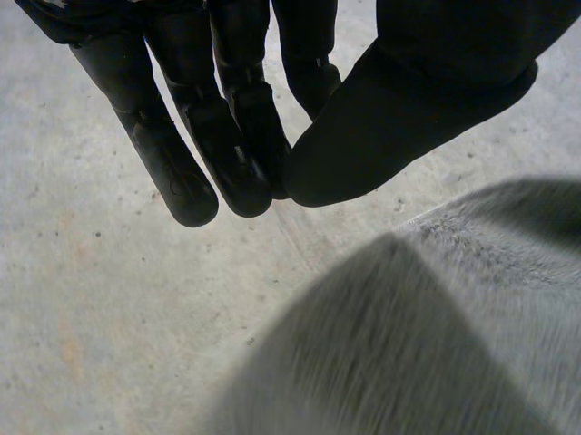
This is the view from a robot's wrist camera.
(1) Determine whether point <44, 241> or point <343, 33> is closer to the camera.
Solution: point <44, 241>
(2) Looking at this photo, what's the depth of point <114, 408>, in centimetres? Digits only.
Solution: 43.6
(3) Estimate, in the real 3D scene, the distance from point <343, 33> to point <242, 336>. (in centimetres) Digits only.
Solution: 70.7
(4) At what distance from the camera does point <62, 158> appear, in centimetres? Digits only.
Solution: 59.9
